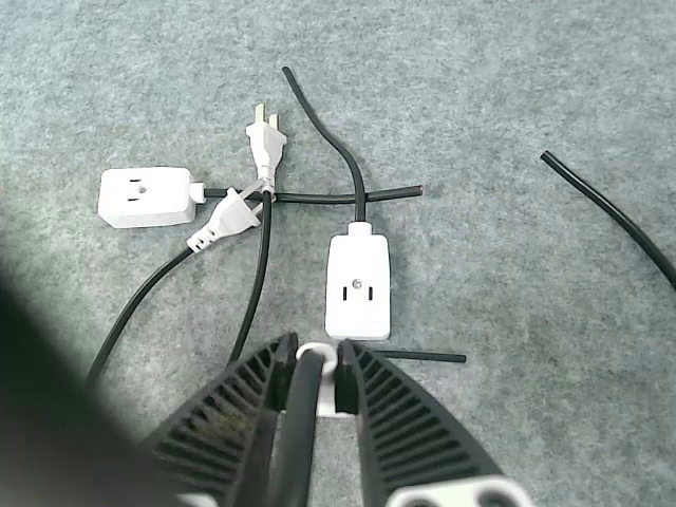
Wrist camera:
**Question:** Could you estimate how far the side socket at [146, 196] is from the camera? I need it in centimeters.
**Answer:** 26.2 centimeters

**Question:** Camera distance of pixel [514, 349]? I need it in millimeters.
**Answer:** 220 millimeters

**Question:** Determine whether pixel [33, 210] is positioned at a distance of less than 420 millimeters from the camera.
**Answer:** yes

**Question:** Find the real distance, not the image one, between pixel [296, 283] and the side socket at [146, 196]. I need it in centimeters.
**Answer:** 9.7 centimeters

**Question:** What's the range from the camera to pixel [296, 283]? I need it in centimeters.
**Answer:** 25.1 centimeters

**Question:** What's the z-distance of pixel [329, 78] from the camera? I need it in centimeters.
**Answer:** 29.5 centimeters

